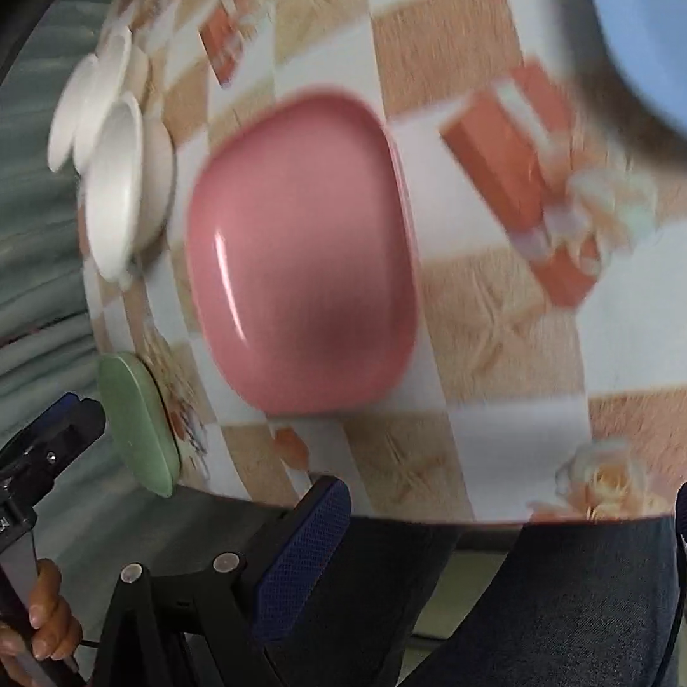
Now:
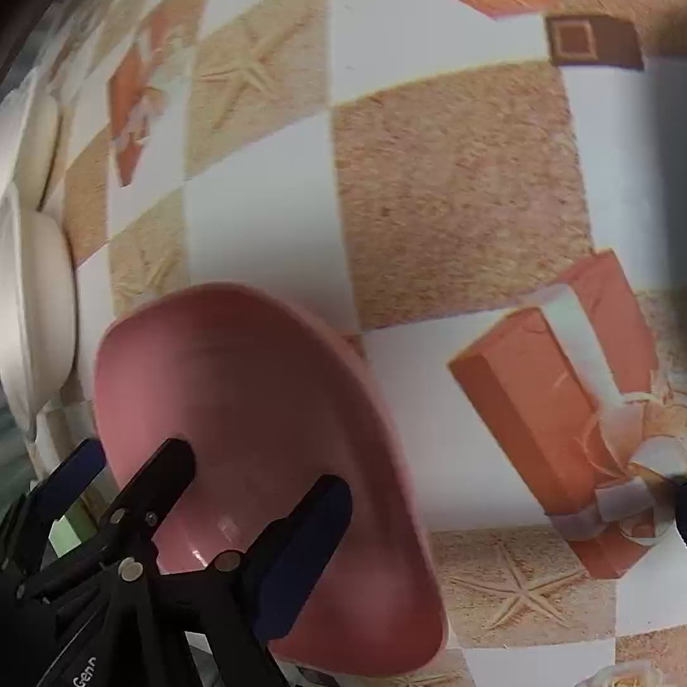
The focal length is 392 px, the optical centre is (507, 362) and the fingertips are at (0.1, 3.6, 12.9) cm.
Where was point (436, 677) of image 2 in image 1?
[426, 456]
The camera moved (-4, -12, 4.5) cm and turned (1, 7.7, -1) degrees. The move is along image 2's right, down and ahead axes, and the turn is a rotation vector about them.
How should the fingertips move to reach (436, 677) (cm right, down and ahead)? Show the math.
Same point in image 1: (426, 456)
Lens distortion: too large to triangulate
Estimated depth ~ 17.8 cm
Right of the camera ~ -4.3 cm
Down from the camera ~ 19.2 cm
From the fingertips = (right, down, depth) - fingertips = (-4.3, 19.2, 17.8) - (0.1, 3.6, 12.9) = (-4.4, 15.6, 4.9) cm
Between the fingers? no
